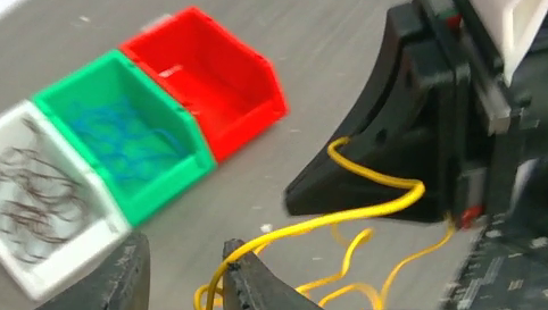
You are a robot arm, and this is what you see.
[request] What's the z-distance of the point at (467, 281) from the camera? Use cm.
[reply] The depth is 55.3 cm.
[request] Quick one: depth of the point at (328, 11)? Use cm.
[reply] It's 77.0 cm away.
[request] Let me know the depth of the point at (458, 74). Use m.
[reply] The point at (458, 74) sits about 0.190 m away.
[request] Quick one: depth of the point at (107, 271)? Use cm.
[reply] The depth is 10.3 cm.
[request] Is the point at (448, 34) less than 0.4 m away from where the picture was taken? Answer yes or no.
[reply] Yes
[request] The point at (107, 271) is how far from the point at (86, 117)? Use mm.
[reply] Somewhere around 515 mm.
